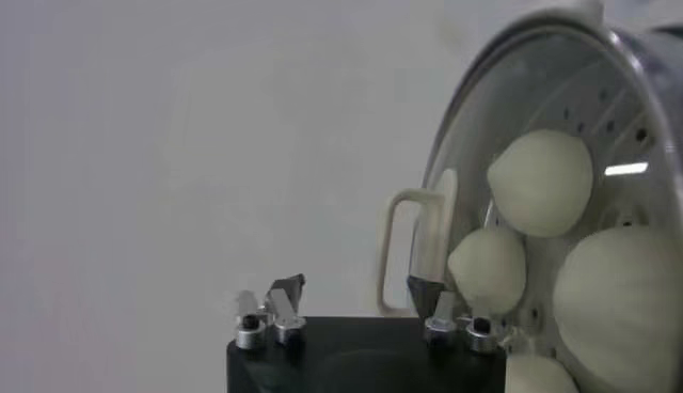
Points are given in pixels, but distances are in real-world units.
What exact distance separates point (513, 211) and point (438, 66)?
40.6cm

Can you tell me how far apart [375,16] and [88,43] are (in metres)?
0.503

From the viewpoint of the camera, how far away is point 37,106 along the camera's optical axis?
0.602 meters

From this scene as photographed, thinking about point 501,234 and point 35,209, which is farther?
point 35,209

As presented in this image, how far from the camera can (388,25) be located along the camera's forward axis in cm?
60.9

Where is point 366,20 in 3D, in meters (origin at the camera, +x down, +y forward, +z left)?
(-0.316, 0.611, -0.044)

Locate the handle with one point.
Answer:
(385, 251)

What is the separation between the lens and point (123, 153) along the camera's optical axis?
0.599 meters

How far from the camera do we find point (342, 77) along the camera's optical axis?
60.0 cm

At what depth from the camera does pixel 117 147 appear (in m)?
0.599

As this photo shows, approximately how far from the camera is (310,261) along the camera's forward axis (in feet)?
1.901

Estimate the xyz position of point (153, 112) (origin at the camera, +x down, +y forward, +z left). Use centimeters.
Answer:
(-15.4, 60.3, 32.5)

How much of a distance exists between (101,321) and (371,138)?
54.4 centimetres

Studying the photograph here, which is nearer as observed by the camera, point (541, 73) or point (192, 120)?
point (541, 73)

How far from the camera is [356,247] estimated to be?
57.9 cm

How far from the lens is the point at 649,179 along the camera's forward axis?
21.3 centimetres

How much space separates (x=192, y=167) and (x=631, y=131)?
0.575m
